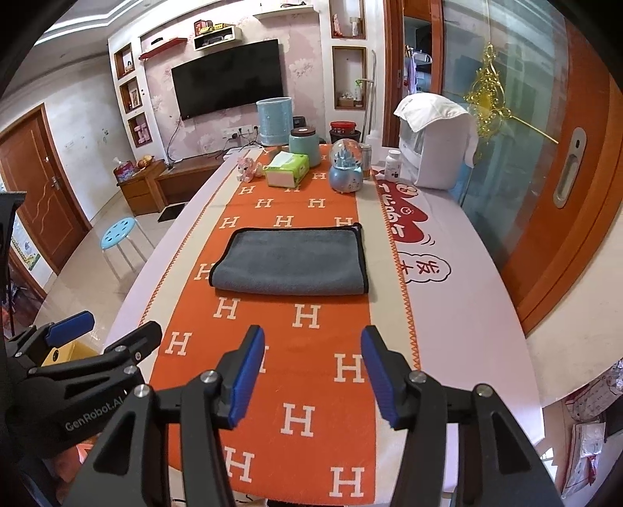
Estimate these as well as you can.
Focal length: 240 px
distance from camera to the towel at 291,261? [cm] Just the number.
47.1
